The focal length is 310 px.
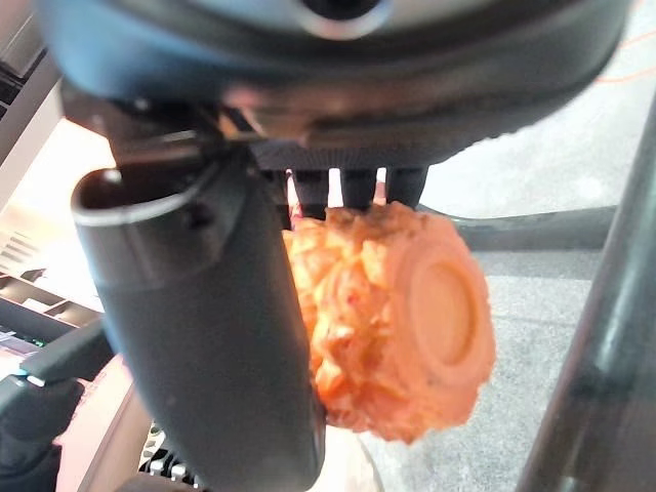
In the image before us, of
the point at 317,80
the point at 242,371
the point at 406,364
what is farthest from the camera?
the point at 406,364

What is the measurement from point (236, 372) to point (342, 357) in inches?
1.37

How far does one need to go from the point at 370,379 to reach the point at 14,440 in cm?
14.3

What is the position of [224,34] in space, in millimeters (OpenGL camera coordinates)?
(-13, 27, -38)

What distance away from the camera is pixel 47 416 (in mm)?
127

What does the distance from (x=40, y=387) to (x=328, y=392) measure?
127 millimetres

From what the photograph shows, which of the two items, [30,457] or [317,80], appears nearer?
[317,80]

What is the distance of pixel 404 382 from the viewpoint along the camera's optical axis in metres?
0.09

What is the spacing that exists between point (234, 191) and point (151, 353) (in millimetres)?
33

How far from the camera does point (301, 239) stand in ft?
0.35

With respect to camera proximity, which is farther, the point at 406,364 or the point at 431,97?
the point at 406,364

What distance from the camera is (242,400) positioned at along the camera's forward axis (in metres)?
0.07

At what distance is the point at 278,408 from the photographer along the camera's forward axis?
0.07m

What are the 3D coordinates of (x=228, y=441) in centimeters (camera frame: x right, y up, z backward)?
(-2.2, -4.2, -7.0)

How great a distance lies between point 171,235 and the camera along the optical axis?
4.8cm

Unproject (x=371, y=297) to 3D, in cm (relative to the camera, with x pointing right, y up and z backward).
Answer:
(1.3, -1.2, -8.8)

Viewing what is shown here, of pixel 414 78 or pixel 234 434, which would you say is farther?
pixel 234 434

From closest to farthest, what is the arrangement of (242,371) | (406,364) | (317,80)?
1. (317,80)
2. (242,371)
3. (406,364)

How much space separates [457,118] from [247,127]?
1.32 inches

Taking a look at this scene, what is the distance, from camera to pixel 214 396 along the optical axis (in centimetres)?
6.3

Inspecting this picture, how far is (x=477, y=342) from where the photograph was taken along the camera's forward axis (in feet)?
0.34

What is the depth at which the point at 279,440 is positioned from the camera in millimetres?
75

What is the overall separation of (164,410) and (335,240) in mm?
65
